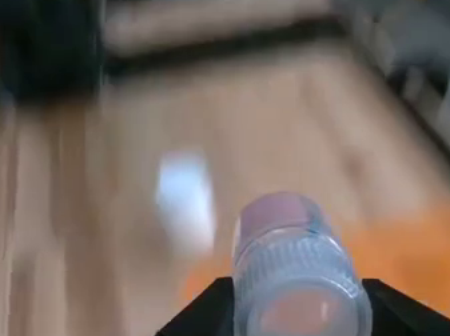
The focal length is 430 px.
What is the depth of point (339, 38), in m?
0.568
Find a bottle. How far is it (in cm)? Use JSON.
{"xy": [302, 320], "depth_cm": 8.5}
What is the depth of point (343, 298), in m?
0.085
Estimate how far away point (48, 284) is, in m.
0.355
